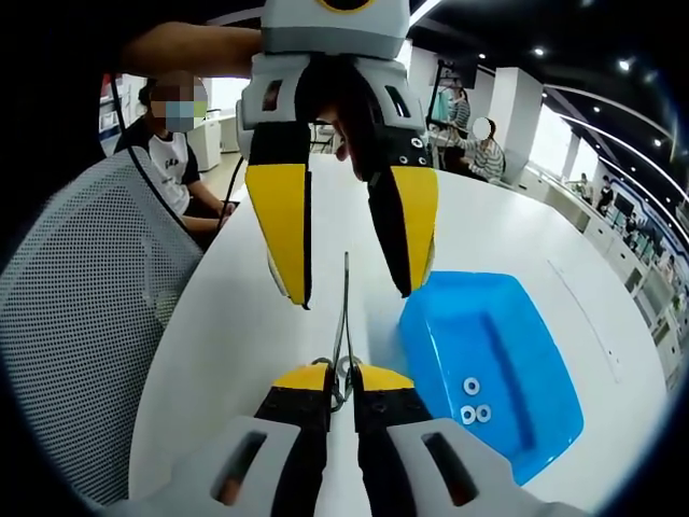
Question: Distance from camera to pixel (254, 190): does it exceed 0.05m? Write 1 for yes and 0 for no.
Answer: 1

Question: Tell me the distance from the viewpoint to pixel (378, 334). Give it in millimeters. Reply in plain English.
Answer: Measured from the camera, pixel (378, 334) is 183mm away.

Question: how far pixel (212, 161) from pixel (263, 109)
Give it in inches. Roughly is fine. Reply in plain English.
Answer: Straight-line distance, pixel (212, 161) to pixel (263, 109): 140in.

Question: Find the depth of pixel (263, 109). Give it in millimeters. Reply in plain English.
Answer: The distance between the lens and pixel (263, 109) is 72mm.

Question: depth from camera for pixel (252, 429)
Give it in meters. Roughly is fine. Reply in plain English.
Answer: Pixel (252, 429) lies at roughly 0.05m from the camera.

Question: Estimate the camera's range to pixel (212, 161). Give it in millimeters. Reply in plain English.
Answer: Along the camera's viewing axis, pixel (212, 161) is 2695mm out.

